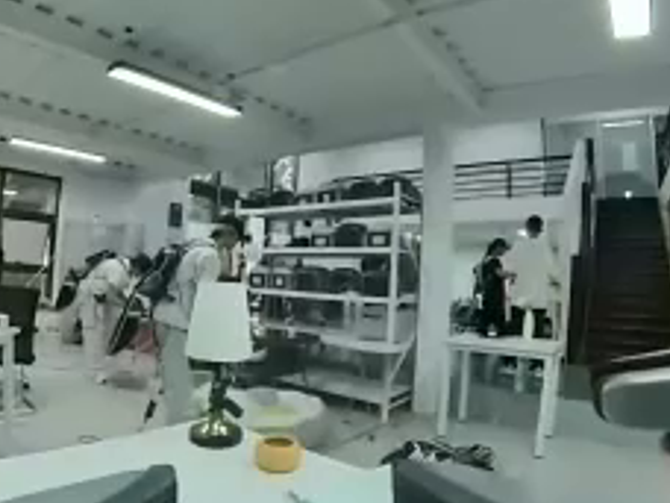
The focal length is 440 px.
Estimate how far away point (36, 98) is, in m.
3.98
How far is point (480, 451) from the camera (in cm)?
248.2
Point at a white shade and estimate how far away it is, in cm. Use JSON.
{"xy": [218, 319], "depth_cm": 95.0}
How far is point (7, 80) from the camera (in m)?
3.57
